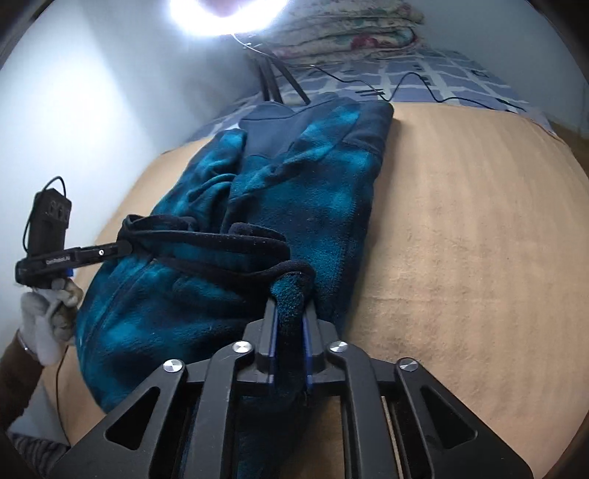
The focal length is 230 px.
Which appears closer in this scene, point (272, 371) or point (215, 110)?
point (272, 371)

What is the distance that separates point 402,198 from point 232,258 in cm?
15.6

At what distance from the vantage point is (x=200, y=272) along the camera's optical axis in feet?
0.465

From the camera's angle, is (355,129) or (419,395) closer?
(419,395)

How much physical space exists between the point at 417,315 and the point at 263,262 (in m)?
0.106

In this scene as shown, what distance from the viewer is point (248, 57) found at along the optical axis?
71.9 centimetres

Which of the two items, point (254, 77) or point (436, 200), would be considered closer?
point (436, 200)

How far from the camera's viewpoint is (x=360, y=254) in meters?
0.150

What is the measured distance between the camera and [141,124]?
0.476m

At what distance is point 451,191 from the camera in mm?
171

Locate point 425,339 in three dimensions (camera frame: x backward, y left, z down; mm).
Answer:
(-120, -87, 60)

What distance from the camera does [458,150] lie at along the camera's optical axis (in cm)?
19.5

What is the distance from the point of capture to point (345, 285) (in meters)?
0.135

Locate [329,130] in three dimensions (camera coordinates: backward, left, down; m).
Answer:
(-0.211, -0.041, -0.117)

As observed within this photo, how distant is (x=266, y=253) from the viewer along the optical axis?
0.420 feet

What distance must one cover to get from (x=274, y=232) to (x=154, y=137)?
2.030 feet

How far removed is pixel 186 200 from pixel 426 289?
0.773 ft

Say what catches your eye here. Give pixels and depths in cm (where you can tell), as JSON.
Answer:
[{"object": "tripod", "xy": [272, 85], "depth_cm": 36.0}, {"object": "folded quilt", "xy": [350, 29]}, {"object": "checked sheet", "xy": [441, 81], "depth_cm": 34.7}]
